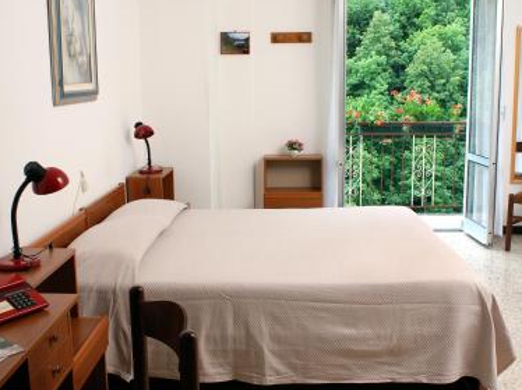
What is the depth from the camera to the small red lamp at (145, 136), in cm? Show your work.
Edge pixels: (140, 121), (150, 173)
True size across the view: about 37.3 cm
Size in the image = sqrt((150 - 140)^2 + (173 - 121)^2) = 53 px
Focal length: about 670 px
Depth = focal length * true size / size in the image = 670 * 37.3 / 53 = 471.5 cm
